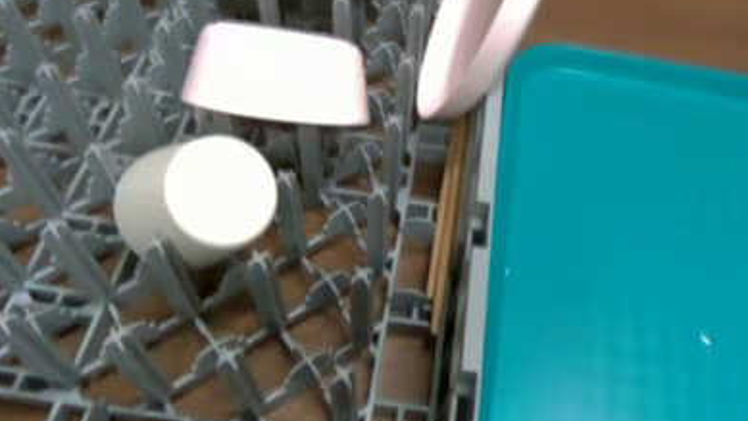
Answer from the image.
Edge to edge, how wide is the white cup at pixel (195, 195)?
5.9 cm
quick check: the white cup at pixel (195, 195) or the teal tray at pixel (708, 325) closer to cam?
The white cup
